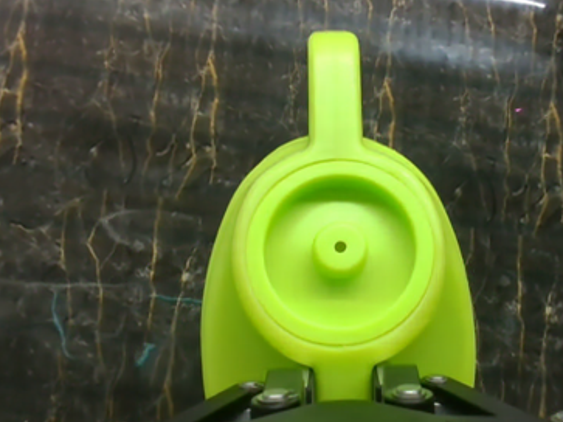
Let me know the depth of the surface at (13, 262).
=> That's 553 mm.
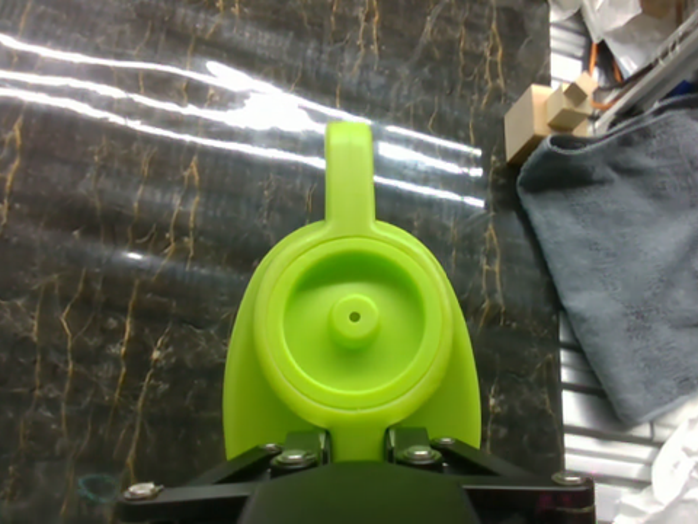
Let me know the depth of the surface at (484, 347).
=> That's 614 mm.
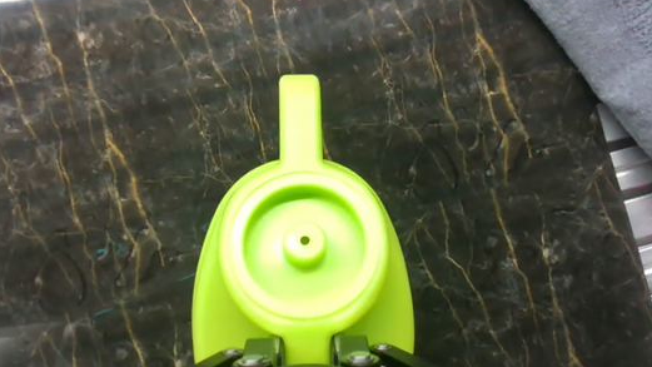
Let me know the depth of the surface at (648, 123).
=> That's 430 mm.
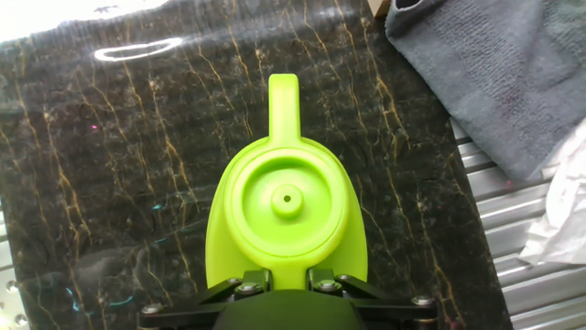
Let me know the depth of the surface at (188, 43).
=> That's 559 mm.
